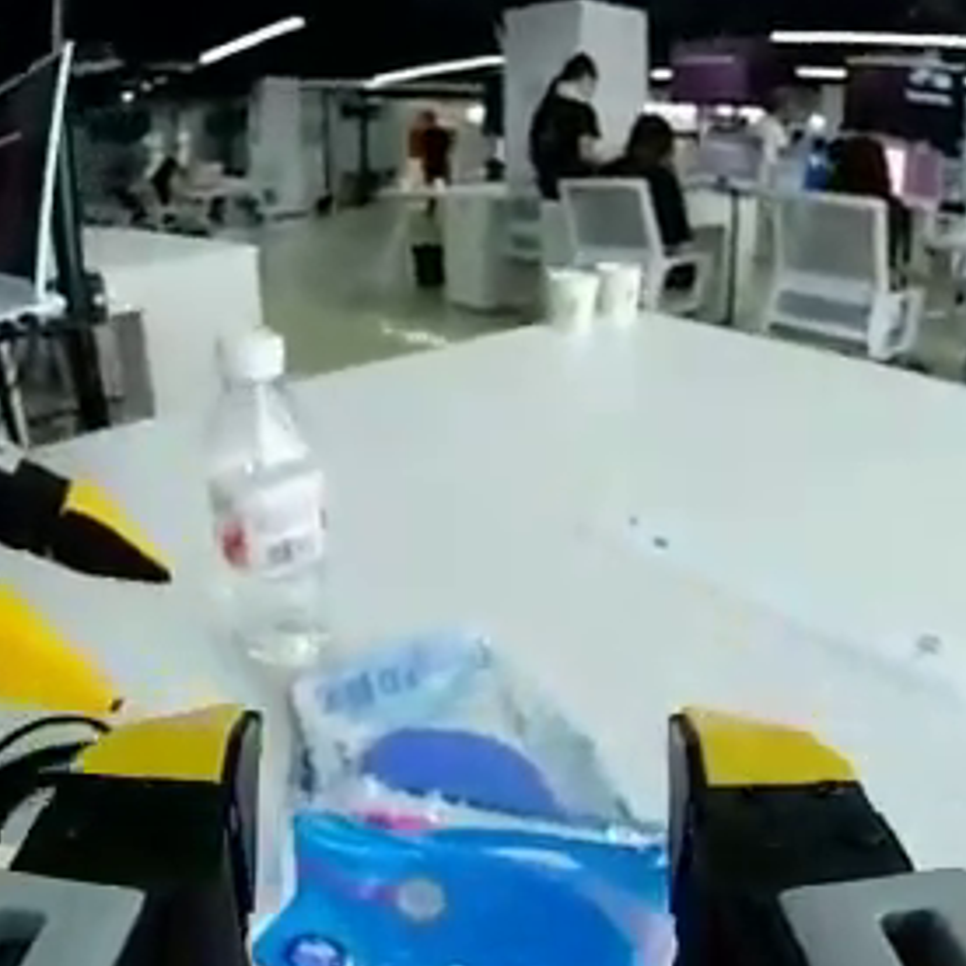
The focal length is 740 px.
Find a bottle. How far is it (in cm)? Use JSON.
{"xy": [267, 488], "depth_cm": 33.8}
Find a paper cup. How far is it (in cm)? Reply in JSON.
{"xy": [572, 292], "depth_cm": 102.6}
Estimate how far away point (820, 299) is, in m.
2.40
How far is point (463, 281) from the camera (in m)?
4.62
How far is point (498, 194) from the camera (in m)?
4.34
